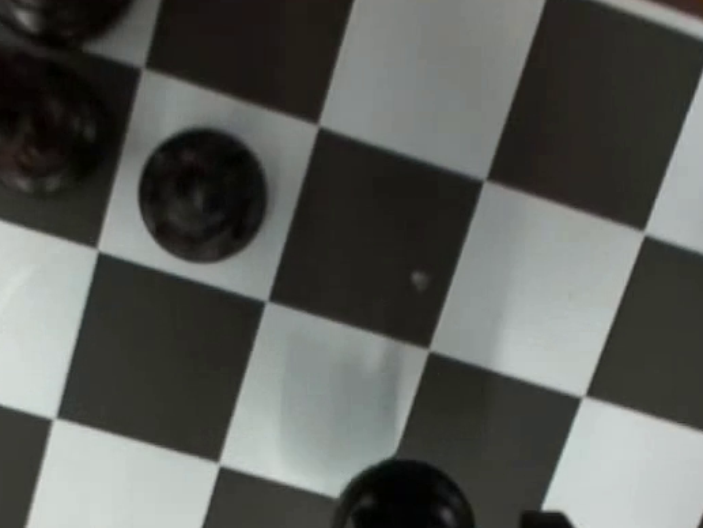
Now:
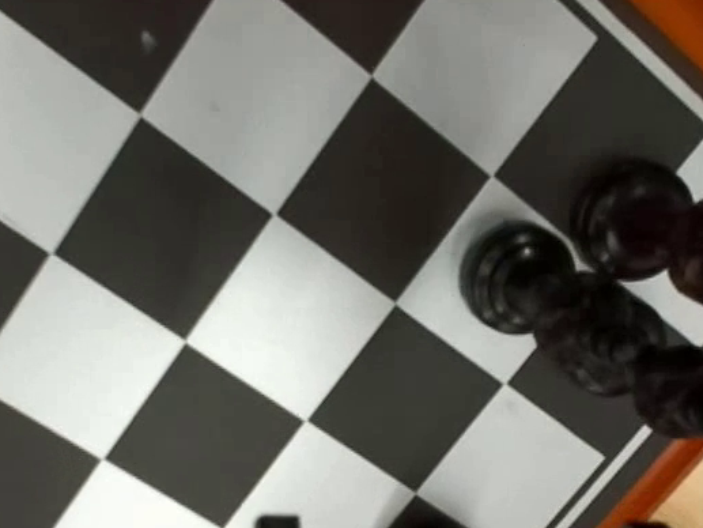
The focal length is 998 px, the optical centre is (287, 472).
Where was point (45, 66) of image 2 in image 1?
[329, 337]
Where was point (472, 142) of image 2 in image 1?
out of view
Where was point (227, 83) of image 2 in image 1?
[505, 291]
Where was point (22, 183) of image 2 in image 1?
[333, 451]
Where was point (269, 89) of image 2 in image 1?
[547, 281]
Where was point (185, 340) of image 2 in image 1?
out of view
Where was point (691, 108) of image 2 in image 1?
out of view
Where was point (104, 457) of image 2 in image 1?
out of view
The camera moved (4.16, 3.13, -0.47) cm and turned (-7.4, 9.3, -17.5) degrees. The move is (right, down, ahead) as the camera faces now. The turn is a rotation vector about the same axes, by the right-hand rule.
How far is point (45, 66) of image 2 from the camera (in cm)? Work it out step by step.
Match in image 1: (329, 337)
Lens distortion: small
Corrected for the turn = (329, 337) rotated by (7.4, -9.3, 17.5) degrees = (228, 198)
Disparity in x = 228 - 45 = 183 px
Pixels from centre = 228 - 287 = -59 px
Depth = (focal length * move right - pixels from centre * move ahead) / disparity = (998 * 4.16 - (-59) * (-0.47)) / 183 = (4151.68 - 27.73) / 183 = 4123.95 / 183 = 22.5 cm
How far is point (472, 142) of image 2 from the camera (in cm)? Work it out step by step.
Match in image 1: out of view, so can't triangulate
Depth by eye: about 24.5 cm
